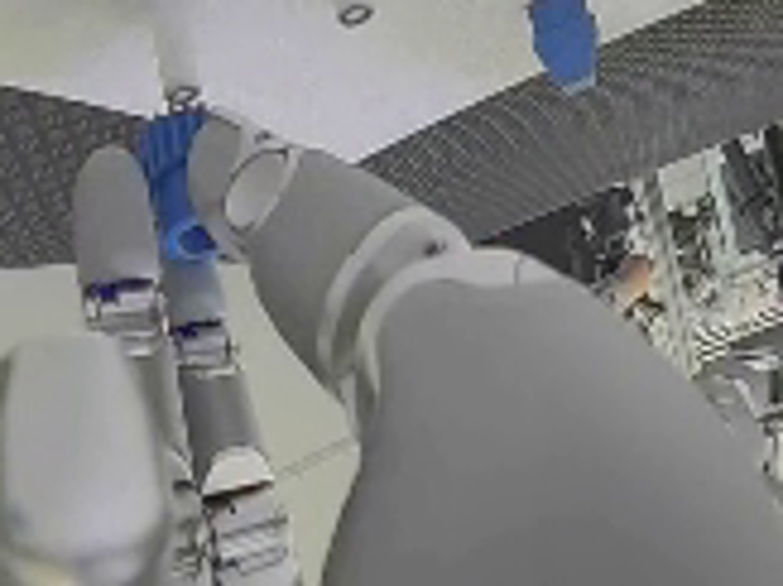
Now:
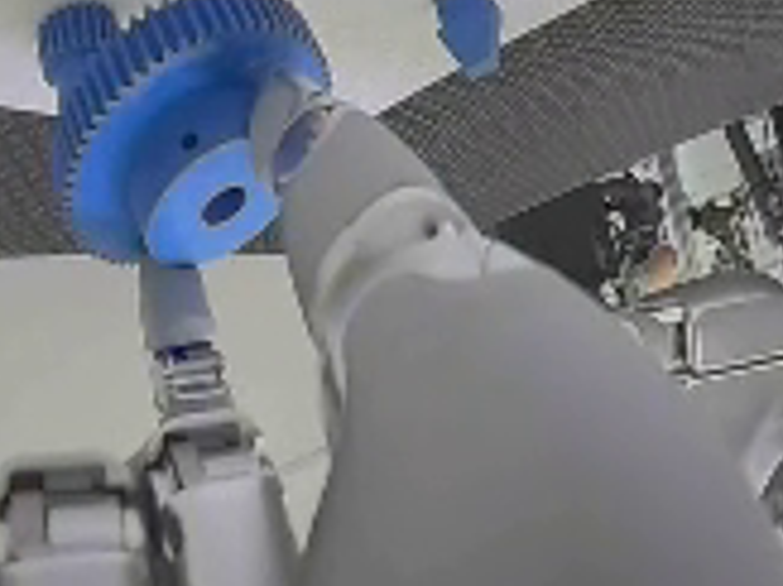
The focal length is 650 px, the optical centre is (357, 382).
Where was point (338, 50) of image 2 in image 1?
[427, 57]
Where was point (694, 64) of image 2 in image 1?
[730, 82]
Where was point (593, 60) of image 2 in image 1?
[646, 76]
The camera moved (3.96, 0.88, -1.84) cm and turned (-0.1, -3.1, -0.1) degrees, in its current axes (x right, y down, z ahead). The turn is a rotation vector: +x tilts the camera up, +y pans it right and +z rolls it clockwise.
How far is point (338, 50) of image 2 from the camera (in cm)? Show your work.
Match in image 1: (427, 57)
Lens distortion: too large to triangulate
Depth by eye ~ 21.5 cm
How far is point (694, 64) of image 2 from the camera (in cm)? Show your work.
Match in image 1: (730, 82)
Lens distortion: too large to triangulate
Depth by eye ~ 34.2 cm
